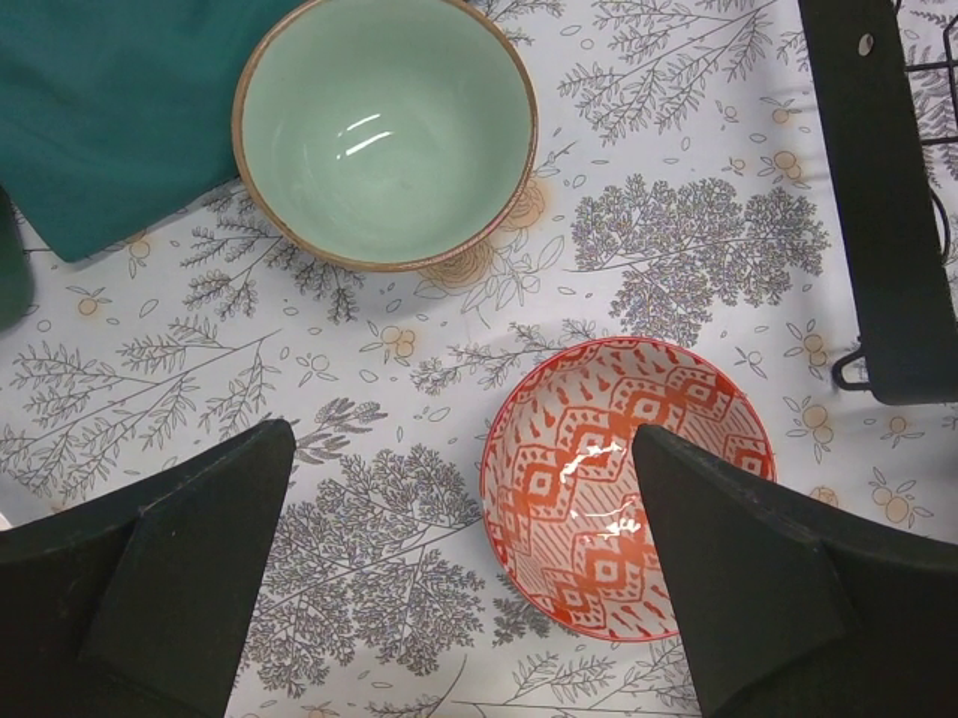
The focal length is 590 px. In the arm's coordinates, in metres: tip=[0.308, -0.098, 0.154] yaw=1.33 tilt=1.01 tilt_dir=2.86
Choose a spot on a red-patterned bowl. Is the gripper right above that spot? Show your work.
Red-patterned bowl: pixel (566, 527)
Going straight down, the gripper lands at: (448, 437)
Error right in the image ≈ 0.054 m
Error up in the image ≈ -0.040 m
Image right, in the arm's axes = (cos(yaw), sin(yaw)) = (cos(1.33), sin(1.33)) = (0.238, 0.971)
Image up, in the arm's axes = (-sin(yaw), cos(yaw)) = (-0.971, 0.238)
Move = error right * image right + error up * image up = 0.054 * (0.238, 0.971) + (-0.040) * (-0.971, 0.238) = (0.052, 0.043) m
Target = tip + move = (0.308, -0.098) + (0.052, 0.043) = (0.360, -0.055) m
Length of the move = sqrt(0.052^2 + 0.043^2) = 0.067 m
Lined up (within 0.02 m)? 0.067 >= 0.02, so no
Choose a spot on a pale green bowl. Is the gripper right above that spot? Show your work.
Pale green bowl: pixel (383, 112)
Going straight down, the gripper lands at: (448, 437)
Error right in the image ≈ -0.032 m
Error up in the image ≈ 0.146 m
Image right, in the arm's axes = (cos(yaw), sin(yaw)) = (cos(1.33), sin(1.33)) = (0.238, 0.971)
Image up, in the arm's axes = (-sin(yaw), cos(yaw)) = (-0.971, 0.238)
Move = error right * image right + error up * image up = -0.032 * (0.238, 0.971) + 0.146 * (-0.971, 0.238) = (-0.149, 0.004) m
Target = tip + move = (0.308, -0.098) + (-0.149, 0.004) = (0.159, -0.094) m
Length of the move = sqrt((-0.149)^2 + 0.004^2) = 0.149 m
Lined up (within 0.02 m)? 0.149 >= 0.02, so no
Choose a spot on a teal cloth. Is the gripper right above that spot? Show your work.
Teal cloth: pixel (117, 89)
Going straight down, the gripper lands at: (448, 437)
Error right in the image ≈ -0.147 m
Error up in the image ≈ 0.150 m
Image right, in the arm's axes = (cos(yaw), sin(yaw)) = (cos(1.33), sin(1.33)) = (0.238, 0.971)
Image up, in the arm's axes = (-sin(yaw), cos(yaw)) = (-0.971, 0.238)
Move = error right * image right + error up * image up = -0.147 * (0.238, 0.971) + 0.150 * (-0.971, 0.238) = (-0.181, -0.107) m
Target = tip + move = (0.308, -0.098) + (-0.181, -0.107) = (0.127, -0.205) m
Length of the move = sqrt((-0.181)^2 + (-0.107)^2) = 0.210 m
Lined up (within 0.02 m)? 0.210 >= 0.02, so no
